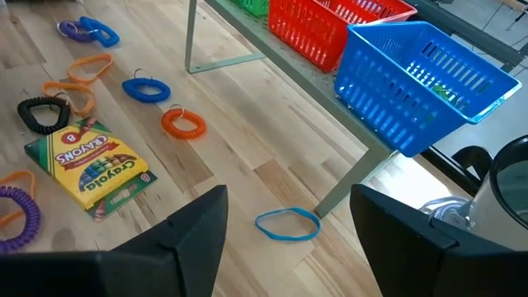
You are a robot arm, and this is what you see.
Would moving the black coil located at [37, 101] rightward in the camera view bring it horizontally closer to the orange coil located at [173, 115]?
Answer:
yes
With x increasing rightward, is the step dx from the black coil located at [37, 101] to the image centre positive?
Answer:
yes
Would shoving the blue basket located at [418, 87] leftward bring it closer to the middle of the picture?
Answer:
yes
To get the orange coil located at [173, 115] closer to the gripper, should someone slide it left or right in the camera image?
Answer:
right
